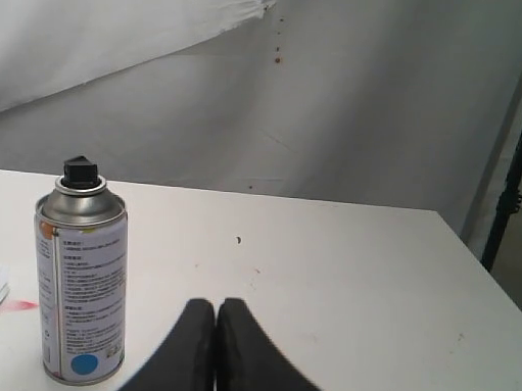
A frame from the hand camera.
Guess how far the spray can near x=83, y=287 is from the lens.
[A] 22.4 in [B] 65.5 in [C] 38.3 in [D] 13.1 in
D

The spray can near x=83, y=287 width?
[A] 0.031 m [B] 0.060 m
B

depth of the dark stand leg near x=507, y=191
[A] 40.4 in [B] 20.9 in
A

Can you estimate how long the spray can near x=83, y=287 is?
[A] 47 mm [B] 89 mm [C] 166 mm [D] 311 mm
C

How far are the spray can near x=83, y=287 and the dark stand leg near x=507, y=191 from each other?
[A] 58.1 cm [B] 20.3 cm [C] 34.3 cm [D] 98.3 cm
D

